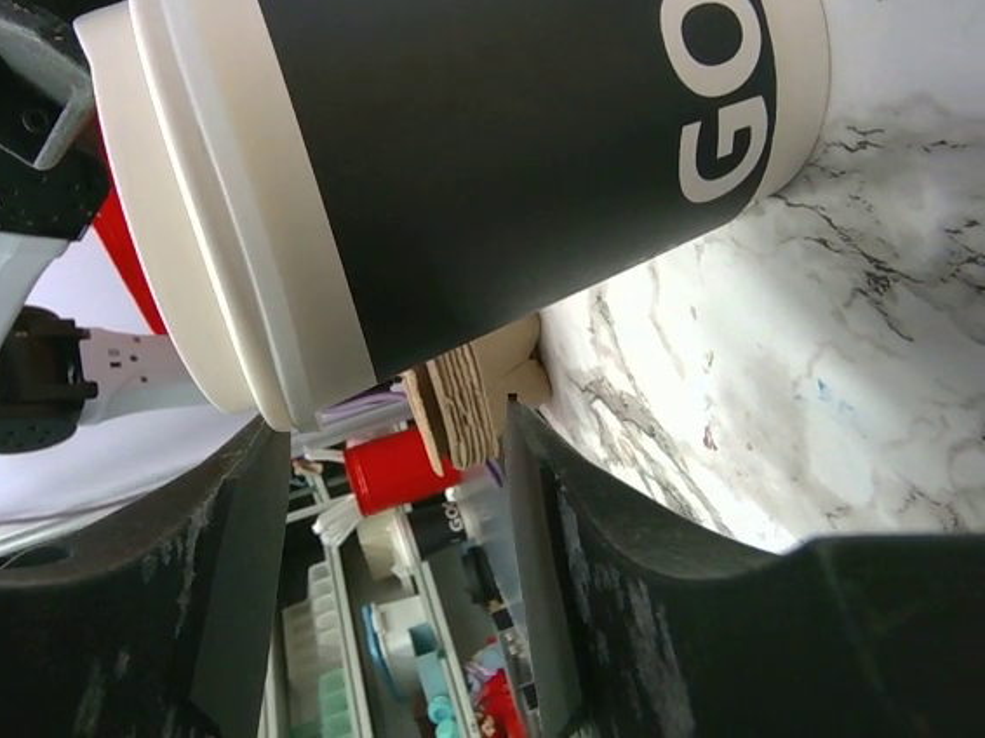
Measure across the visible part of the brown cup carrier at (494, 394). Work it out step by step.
True span ≈ 7.5 cm
Endpoints: (420, 427), (545, 372)
Span in pixels = sqrt((545 - 420)^2 + (427 - 372)^2) = 137 px
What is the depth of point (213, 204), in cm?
9.2
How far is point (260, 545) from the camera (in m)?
0.110
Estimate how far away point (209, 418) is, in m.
0.945
